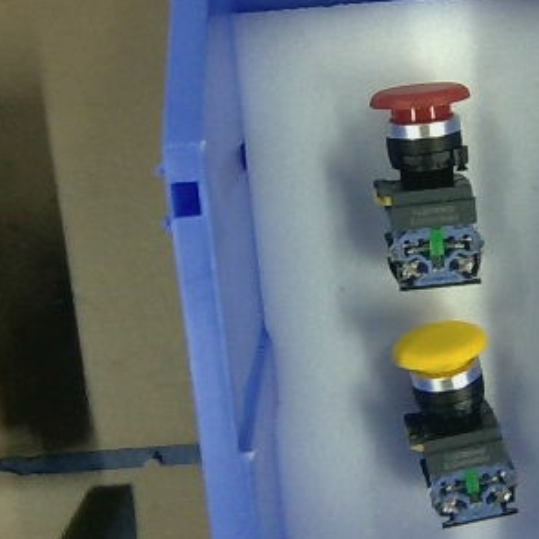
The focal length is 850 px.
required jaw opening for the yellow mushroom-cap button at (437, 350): 36mm
